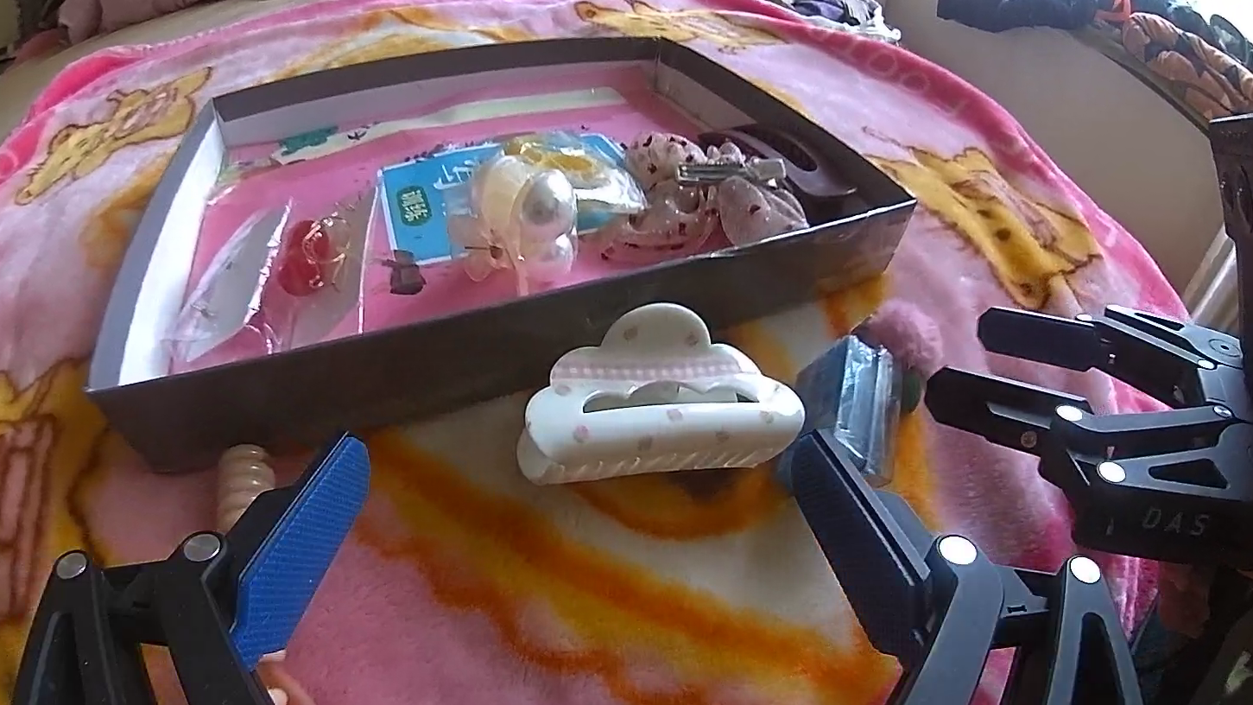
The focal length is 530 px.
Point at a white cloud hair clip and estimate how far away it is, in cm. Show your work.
Position in the image: (660, 426)
Edges: (649, 304), (664, 473)
Span in the image = sqrt((664 - 649)^2 + (473 - 304)^2) = 170 px
Real span ≈ 4.4 cm
Distance from the camera = focal length * real span / span in the image = 530 * 4.4 / 170 = 13.7 cm
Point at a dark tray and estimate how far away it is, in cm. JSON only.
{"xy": [407, 365], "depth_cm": 13.0}
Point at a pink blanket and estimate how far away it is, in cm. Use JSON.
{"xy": [491, 694], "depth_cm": 9.7}
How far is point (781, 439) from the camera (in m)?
0.13
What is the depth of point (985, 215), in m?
0.26
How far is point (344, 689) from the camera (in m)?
0.09
